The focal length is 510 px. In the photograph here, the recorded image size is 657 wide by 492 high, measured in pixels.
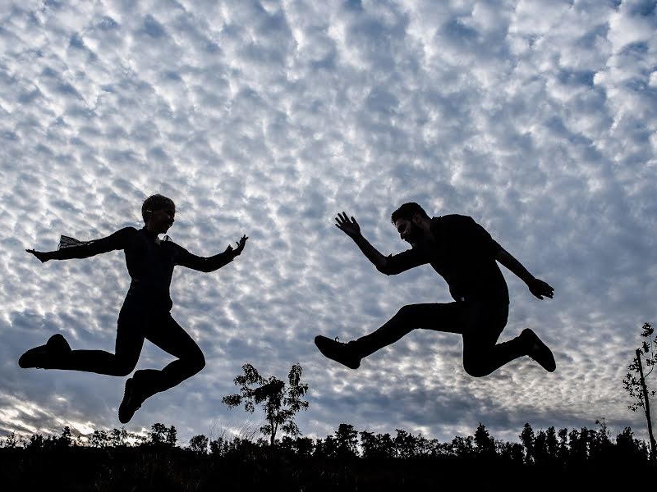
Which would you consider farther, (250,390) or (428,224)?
(250,390)

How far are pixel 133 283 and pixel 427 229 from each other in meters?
2.92

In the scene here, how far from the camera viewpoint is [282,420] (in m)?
39.8

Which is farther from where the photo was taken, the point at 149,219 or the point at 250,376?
the point at 250,376

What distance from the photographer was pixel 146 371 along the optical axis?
5.18m

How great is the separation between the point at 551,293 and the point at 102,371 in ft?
13.9

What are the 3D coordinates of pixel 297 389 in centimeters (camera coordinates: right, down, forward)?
(-242, 1137, 4022)

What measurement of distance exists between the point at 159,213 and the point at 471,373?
3548 mm

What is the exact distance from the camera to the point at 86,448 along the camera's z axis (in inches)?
378

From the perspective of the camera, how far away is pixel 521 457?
1365 inches

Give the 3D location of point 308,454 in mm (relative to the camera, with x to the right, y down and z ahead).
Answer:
(-331, 3469, 8455)

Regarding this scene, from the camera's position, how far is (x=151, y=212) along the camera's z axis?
5429 millimetres

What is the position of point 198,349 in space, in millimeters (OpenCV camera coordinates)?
(-1354, 1082, 5332)

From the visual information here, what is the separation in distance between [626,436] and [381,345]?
5094 centimetres

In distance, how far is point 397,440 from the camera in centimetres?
5145

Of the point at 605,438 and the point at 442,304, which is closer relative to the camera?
the point at 442,304

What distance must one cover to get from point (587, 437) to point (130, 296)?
62.1 m

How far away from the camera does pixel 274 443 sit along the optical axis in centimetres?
533

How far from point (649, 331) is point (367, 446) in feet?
72.8

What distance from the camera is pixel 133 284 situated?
501cm

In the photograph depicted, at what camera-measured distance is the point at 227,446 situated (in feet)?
17.9
